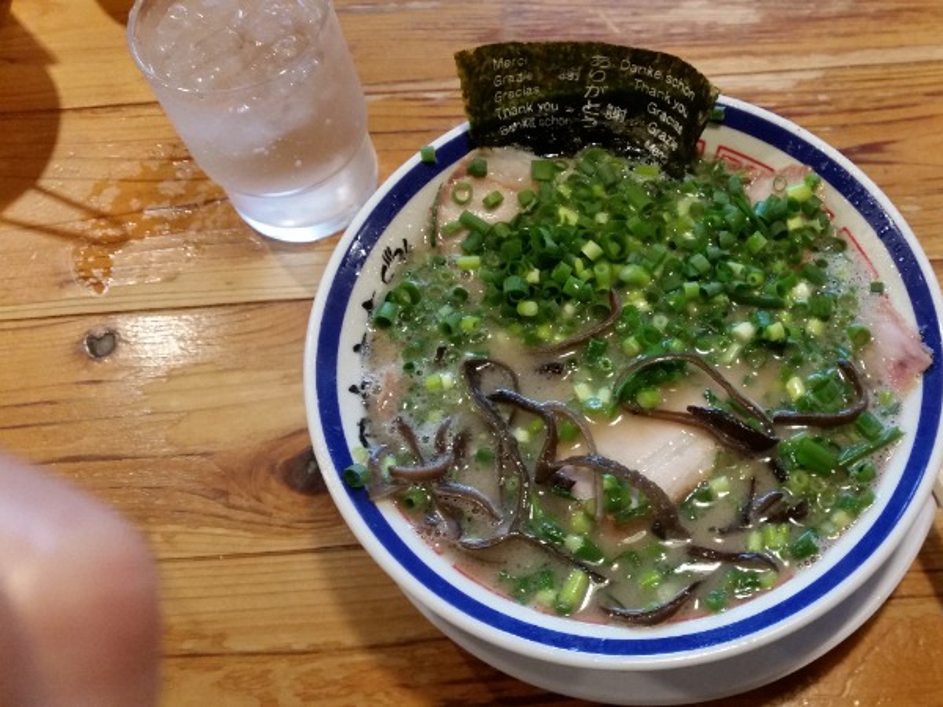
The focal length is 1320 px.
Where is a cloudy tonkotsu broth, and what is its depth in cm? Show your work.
Position in the image: (634, 384)
Edge pixels: (365, 388), (917, 379)
Size in the image = sqrt((917 - 365)^2 + (388 - 379)^2) = 552 px
True size ≈ 18.8 cm
Distance from the camera = focal length * true size / size in the image = 1320 * 18.8 / 552 = 45.0 cm
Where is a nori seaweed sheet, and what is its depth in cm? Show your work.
Position in the image: (587, 99)
Edge pixels: (464, 87), (709, 112)
Size in the image = sqrt((709 - 464)^2 + (112 - 87)^2) = 246 px
True size ≈ 8.9 cm
Distance from the camera = focal length * true size / size in the image = 1320 * 8.9 / 246 = 47.8 cm
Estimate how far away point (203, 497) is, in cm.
47.9
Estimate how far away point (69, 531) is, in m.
0.313
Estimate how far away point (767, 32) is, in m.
0.592
